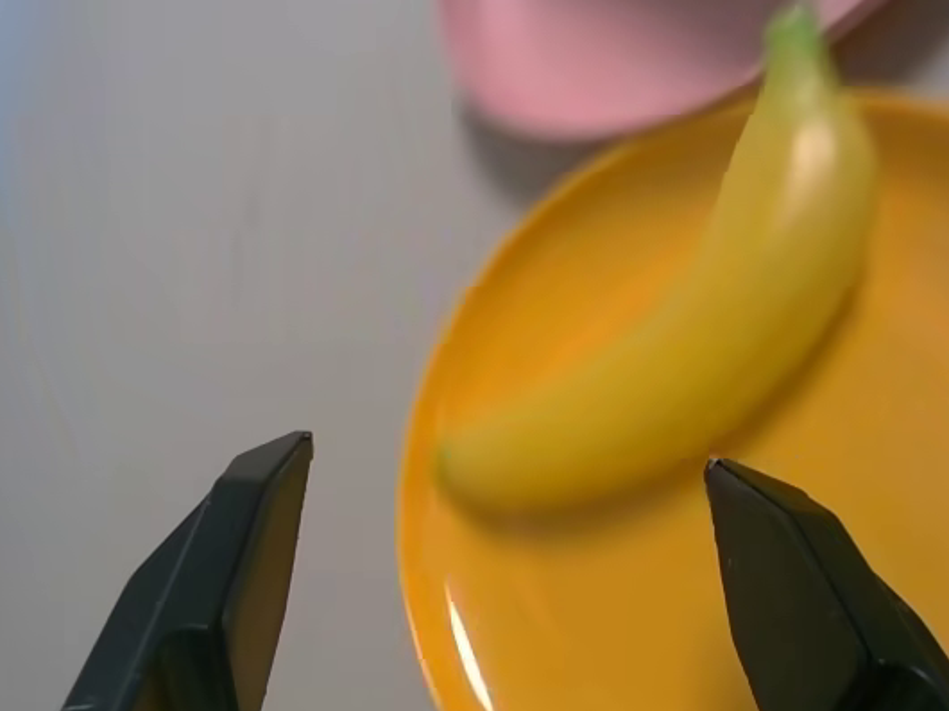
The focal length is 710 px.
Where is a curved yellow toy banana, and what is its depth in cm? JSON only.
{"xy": [588, 446], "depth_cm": 18.6}
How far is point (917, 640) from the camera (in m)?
0.078
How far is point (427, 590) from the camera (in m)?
0.215
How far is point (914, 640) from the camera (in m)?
0.078
